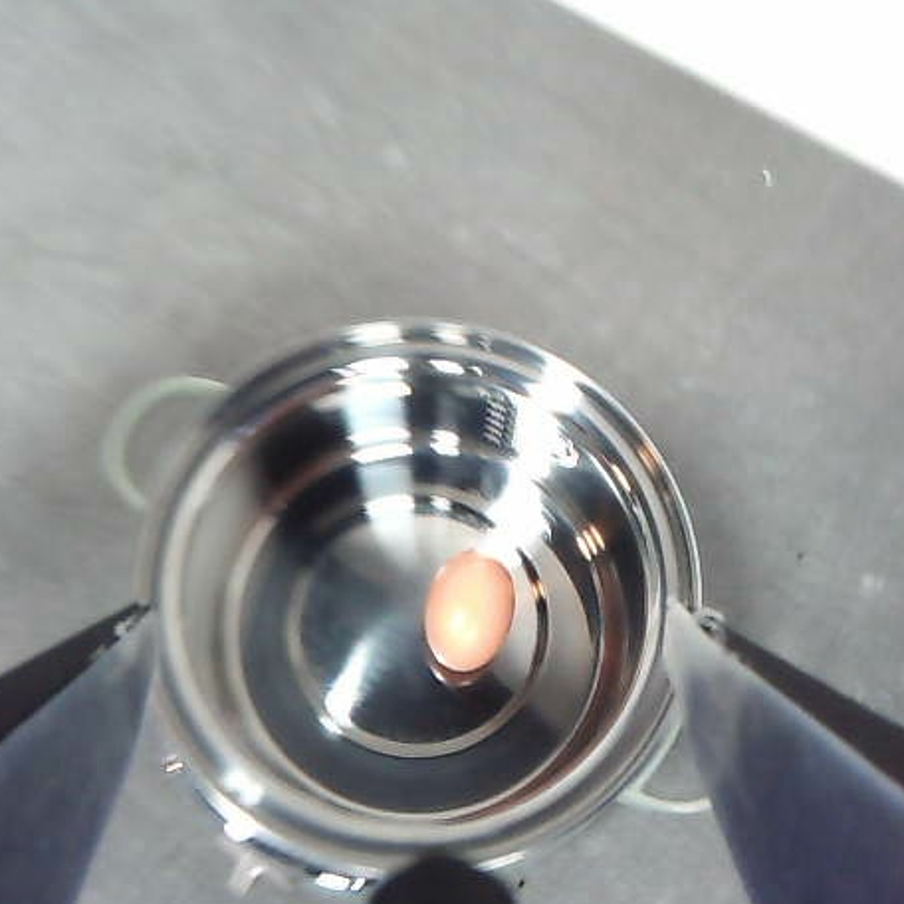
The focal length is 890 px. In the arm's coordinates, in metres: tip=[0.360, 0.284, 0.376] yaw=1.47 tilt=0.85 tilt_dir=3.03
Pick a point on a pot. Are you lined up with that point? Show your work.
Pot: at (207, 637)
Where the gripper would land if lowered vertically: (407, 821)
Offset right in the image ≈ -0.087 m
Offset up in the image ≈ 0.067 m
Image right, in the arm's axes = (cos(yaw), sin(yaw)) = (cos(1.47), sin(1.47)) = (0.101, 0.995)
Image up, in the arm's axes = (-sin(yaw), cos(yaw)) = (-0.995, 0.101)
Move = offset right × image right + offset up × image up = -0.087 × (0.101, 0.995) + 0.067 × (-0.995, 0.101) = (-0.075, -0.080) m
Target = tip + move = (0.360, 0.284) + (-0.075, -0.080) = (0.285, 0.204) m
Distance to move = √((-0.075)² + (-0.080)²) = 0.110 m
Lined up (within 0.02 m)? 0.110 ≥ 0.02, so no
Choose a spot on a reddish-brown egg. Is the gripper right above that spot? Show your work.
Reddish-brown egg: at (472, 611)
Where the gripper would land if lowered vertically: (407, 821)
Offset right in the image ≈ 0.028 m
Offset up in the image ≈ 0.085 m
Image right, in the arm's axes = (cos(yaw), sin(yaw)) = (cos(1.47), sin(1.47)) = (0.101, 0.995)
Image up, in the arm's axes = (-sin(yaw), cos(yaw)) = (-0.995, 0.101)
Move = offset right × image right + offset up × image up = 0.028 × (0.101, 0.995) + 0.085 × (-0.995, 0.101) = (-0.082, 0.036) m
Target = tip + move = (0.360, 0.284) + (-0.082, 0.036) = (0.278, 0.320) m
Distance to move = √((-0.082)² + 0.036²) = 0.090 m
Lined up (within 0.02 m)? 0.090 ≥ 0.02, so no
